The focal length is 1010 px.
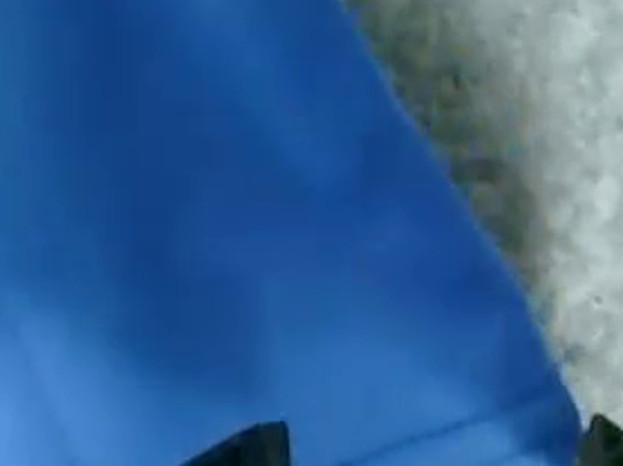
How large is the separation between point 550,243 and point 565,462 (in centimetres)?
3.3

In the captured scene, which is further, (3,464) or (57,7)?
(3,464)

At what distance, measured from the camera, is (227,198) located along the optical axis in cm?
13.2

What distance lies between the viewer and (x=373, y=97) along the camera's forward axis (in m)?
0.13

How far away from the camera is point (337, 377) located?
14.0cm

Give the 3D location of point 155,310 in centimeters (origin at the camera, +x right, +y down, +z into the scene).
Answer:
(-2.1, 1.1, 13.7)

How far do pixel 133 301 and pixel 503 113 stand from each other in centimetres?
5.5

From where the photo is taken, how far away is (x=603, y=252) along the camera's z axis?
0.13 metres

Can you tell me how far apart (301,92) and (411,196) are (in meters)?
0.02

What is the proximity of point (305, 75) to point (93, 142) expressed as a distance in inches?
1.12

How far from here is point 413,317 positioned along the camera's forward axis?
0.14 meters

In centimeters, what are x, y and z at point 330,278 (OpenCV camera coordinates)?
(0.3, 0.6, 13.5)

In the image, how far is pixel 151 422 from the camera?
14.3cm

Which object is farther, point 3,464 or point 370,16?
point 3,464

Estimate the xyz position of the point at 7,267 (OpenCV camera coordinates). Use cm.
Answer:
(-4.0, 0.5, 13.6)

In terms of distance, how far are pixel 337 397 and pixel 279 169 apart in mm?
34

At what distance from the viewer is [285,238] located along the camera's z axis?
13.3 cm

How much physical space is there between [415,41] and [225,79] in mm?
24

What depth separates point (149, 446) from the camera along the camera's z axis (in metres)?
0.14

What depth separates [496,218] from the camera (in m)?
0.13
